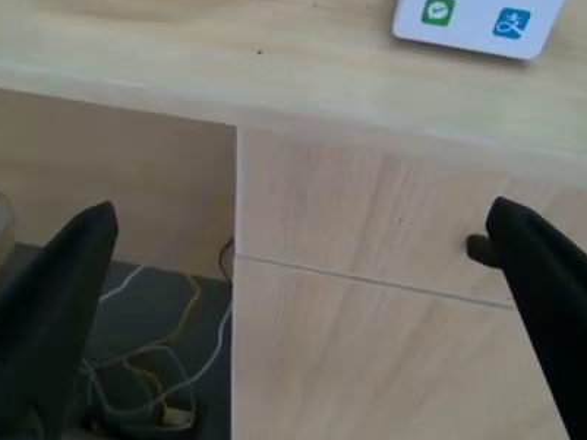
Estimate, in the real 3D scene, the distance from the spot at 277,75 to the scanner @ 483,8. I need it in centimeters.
Best guess: 13.6 cm.
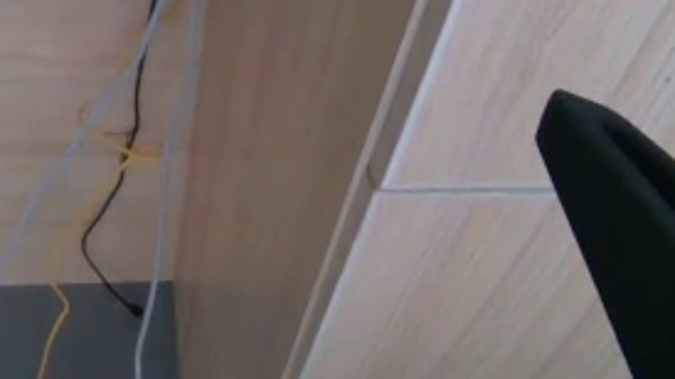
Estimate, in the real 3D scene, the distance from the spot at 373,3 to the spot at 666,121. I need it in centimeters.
Best guess: 15.9 cm.
